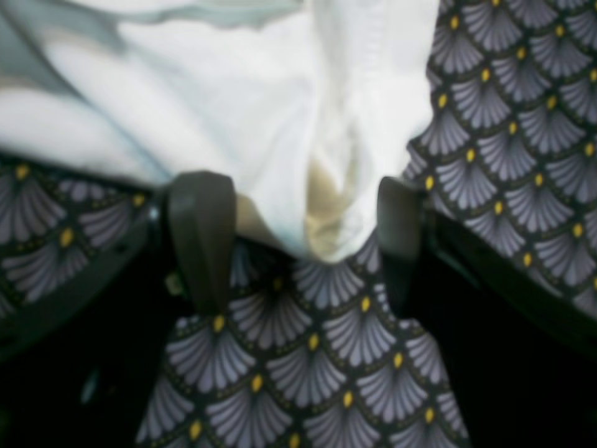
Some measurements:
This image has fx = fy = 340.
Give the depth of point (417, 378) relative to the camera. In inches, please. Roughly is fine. 6 in.
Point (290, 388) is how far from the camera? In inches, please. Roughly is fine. 5 in.
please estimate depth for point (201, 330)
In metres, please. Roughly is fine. 0.13 m.
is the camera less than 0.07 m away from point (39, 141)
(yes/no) No.
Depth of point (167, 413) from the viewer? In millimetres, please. 127 mm.
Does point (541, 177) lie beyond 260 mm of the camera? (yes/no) No.
